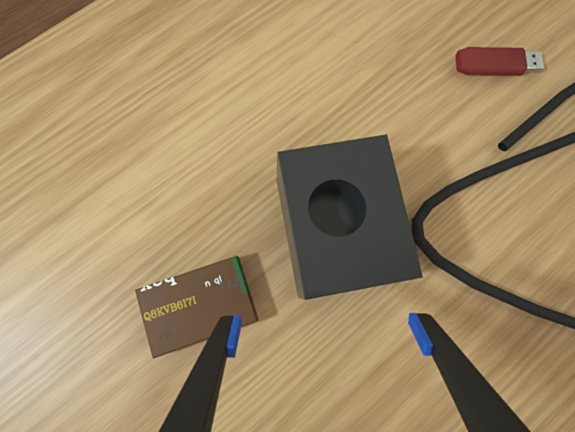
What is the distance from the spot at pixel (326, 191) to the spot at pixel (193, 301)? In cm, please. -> 8.9 centimetres.
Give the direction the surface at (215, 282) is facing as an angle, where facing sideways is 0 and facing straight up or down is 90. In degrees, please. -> 90 deg.
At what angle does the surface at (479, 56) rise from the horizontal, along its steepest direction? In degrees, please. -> 0 deg.
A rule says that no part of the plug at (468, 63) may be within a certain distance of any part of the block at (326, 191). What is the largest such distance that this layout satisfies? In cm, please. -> 8.9 centimetres.
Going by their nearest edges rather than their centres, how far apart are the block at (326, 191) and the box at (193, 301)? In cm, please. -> 2.4 centimetres.
